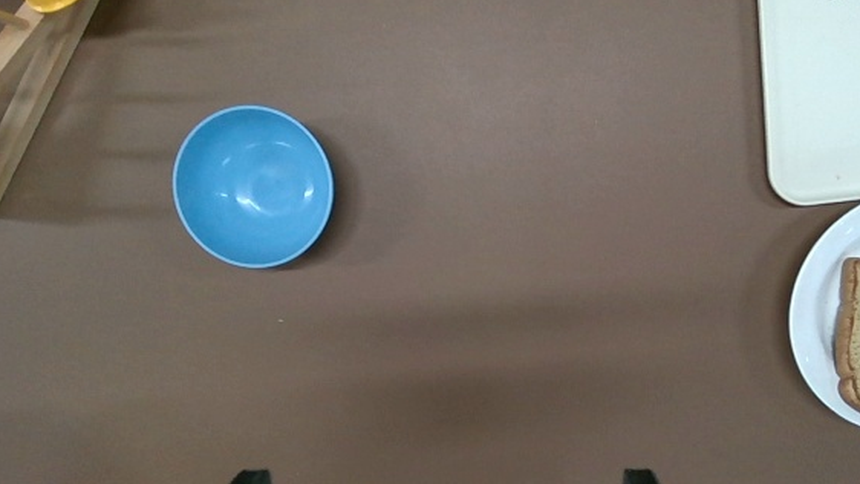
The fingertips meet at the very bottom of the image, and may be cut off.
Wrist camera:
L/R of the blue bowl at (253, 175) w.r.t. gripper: Left.
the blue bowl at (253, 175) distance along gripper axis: 37.4cm.
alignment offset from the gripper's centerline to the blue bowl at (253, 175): Left 19.9cm and up 10.4cm.
